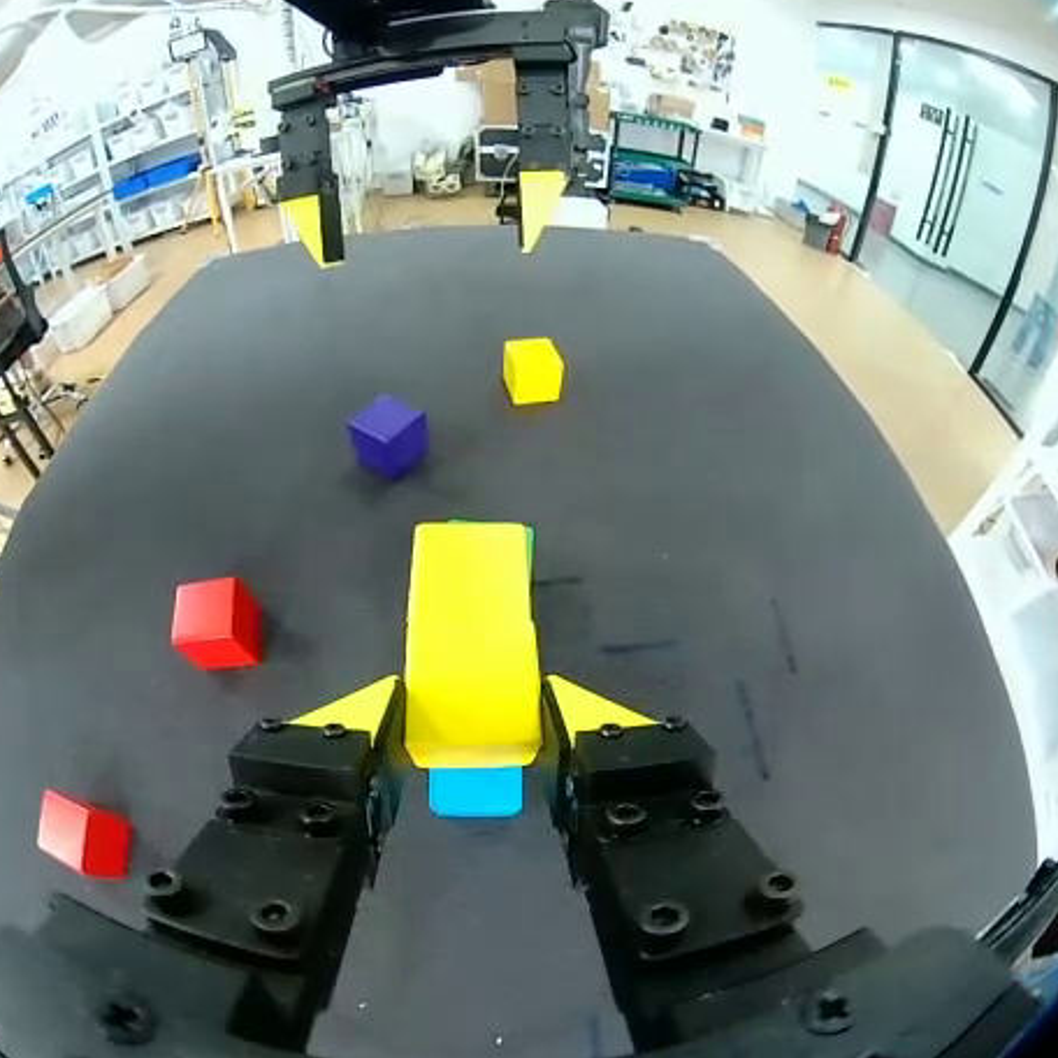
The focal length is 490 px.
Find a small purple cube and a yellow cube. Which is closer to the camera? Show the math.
Small purple cube: at (390, 430), depth: about 24.8 cm
Yellow cube: at (530, 360), depth: about 29.2 cm
Depths: 24.8 < 29.2
Closer: small purple cube
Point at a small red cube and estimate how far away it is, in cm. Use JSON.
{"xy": [214, 620], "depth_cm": 17.6}
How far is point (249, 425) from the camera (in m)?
0.297
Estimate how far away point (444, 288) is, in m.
0.420
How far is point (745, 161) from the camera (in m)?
3.251
